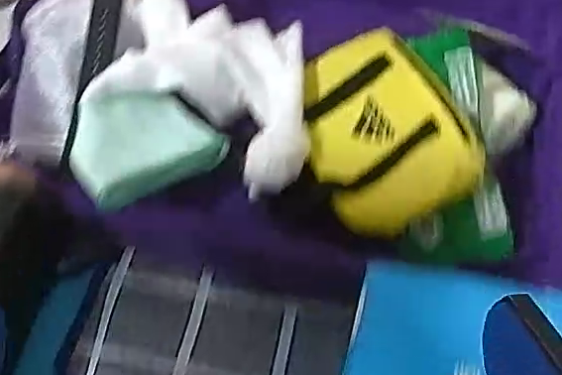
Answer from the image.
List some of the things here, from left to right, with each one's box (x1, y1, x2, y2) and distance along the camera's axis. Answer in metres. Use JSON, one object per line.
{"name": "mint green pouch", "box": [68, 93, 230, 211], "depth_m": 0.288}
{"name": "yellow pouch", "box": [304, 29, 485, 237], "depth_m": 0.271}
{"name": "green packet", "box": [400, 27, 514, 266], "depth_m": 0.257}

